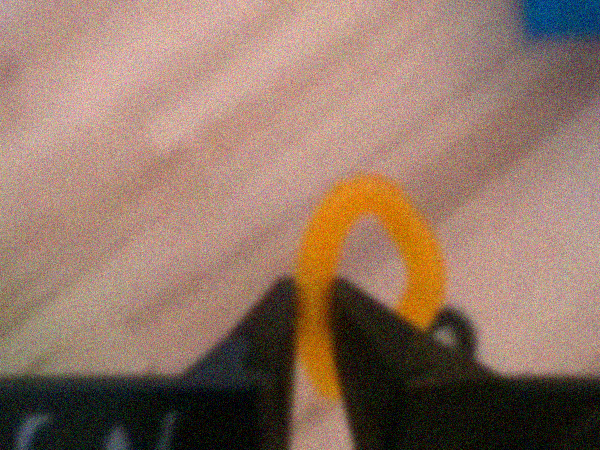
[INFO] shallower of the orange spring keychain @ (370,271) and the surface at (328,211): surface at (328,211)
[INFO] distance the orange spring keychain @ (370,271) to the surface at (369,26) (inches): 5.4
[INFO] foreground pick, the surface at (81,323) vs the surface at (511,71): surface at (81,323)
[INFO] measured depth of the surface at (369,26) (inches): 9.1
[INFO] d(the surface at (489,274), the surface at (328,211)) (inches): 6.3
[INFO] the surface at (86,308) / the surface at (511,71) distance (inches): 10.6
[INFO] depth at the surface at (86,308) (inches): 8.0
